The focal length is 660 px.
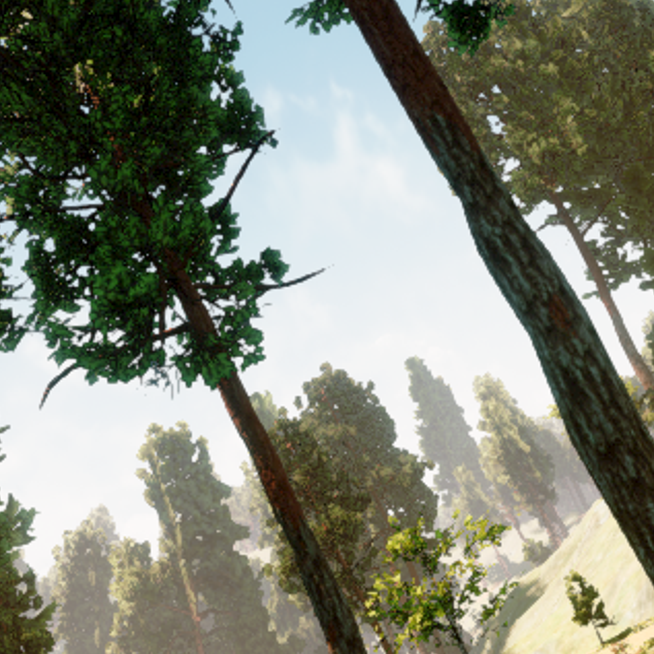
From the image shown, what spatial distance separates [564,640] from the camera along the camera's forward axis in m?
38.9

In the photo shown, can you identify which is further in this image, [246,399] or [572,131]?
[572,131]

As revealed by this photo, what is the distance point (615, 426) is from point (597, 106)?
62.7 meters

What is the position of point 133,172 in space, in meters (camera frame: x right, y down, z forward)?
(-3.23, -2.61, 11.24)

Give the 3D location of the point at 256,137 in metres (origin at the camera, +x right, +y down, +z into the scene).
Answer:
(-1.81, -5.04, 17.57)

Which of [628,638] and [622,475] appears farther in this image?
[628,638]

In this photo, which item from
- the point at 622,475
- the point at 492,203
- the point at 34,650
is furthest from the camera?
the point at 34,650

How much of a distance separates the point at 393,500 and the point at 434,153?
6706 centimetres

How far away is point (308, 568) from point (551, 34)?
68851 millimetres

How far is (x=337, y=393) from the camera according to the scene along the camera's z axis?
243 feet

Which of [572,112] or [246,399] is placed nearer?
[246,399]

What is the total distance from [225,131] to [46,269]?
17.6ft

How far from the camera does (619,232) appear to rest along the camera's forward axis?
64127mm

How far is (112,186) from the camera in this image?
10957 mm

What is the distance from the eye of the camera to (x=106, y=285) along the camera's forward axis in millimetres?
9035

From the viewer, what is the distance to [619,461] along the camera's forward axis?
260 inches

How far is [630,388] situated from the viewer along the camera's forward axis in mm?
54151

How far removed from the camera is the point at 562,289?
731 cm

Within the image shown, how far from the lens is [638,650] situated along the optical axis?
22.0 metres

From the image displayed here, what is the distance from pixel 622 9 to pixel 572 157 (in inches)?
672

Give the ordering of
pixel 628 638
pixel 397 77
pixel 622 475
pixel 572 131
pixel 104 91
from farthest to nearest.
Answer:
pixel 572 131 > pixel 628 638 > pixel 104 91 > pixel 397 77 > pixel 622 475

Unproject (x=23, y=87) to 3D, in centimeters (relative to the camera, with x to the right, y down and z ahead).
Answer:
(-622, -495, 1389)

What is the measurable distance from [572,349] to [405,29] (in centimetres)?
460
